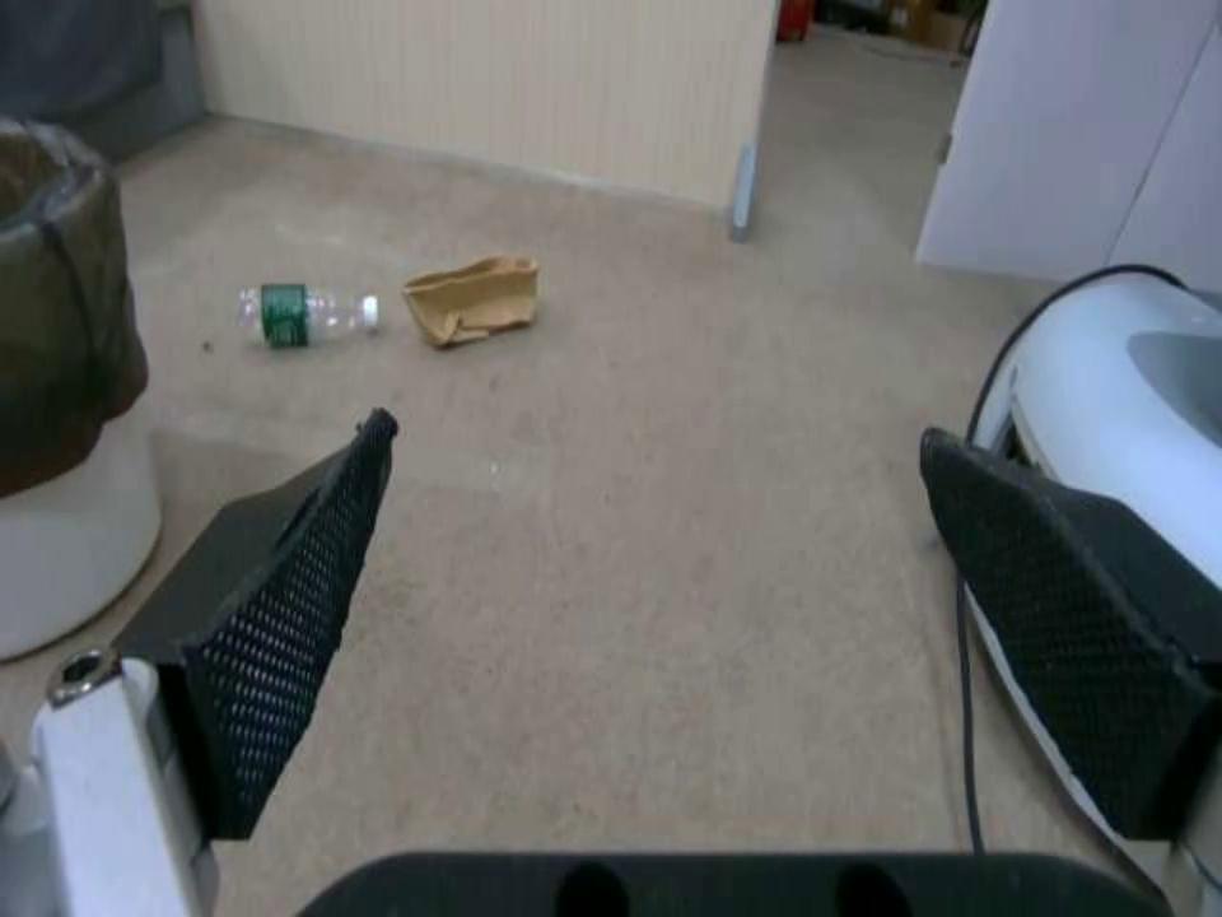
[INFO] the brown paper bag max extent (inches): 7
